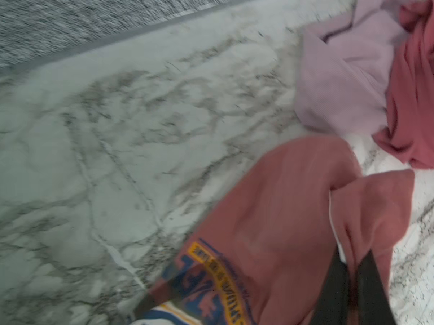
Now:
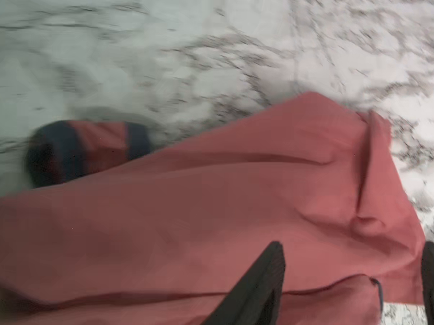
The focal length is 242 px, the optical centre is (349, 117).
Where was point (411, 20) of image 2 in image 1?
[221, 76]
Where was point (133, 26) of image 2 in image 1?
out of view
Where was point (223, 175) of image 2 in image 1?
out of view
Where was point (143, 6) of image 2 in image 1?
out of view
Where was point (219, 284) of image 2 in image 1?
out of view
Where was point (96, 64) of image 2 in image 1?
out of view
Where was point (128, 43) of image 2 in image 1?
out of view
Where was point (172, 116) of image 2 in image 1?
out of view
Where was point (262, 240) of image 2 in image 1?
out of view
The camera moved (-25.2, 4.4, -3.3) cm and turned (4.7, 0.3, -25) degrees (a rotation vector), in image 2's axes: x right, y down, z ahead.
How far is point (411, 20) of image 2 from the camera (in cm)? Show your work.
Same point in image 1: (221, 76)
Lens distortion: small, but non-square pixels can throw off triangulation
Depth by eye ~ 38.8 cm
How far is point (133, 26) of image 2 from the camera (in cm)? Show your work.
Same point in image 1: out of view, so can't triangulate
Depth by eye ~ 27.6 cm
